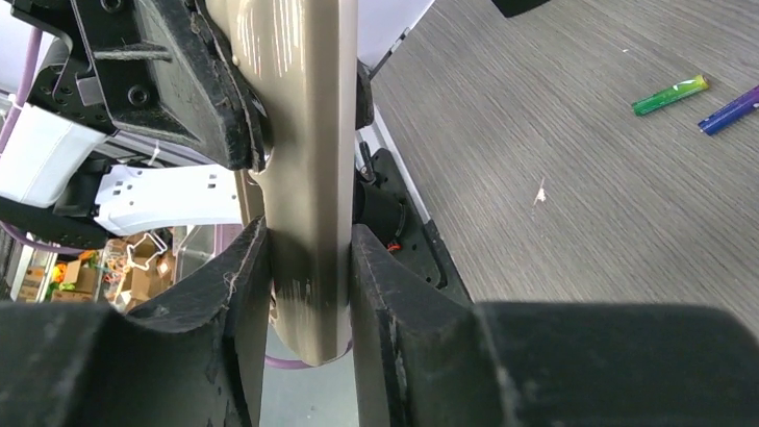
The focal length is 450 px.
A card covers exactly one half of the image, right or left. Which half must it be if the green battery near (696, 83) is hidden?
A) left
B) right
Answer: B
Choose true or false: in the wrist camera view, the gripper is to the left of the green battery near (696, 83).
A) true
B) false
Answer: A
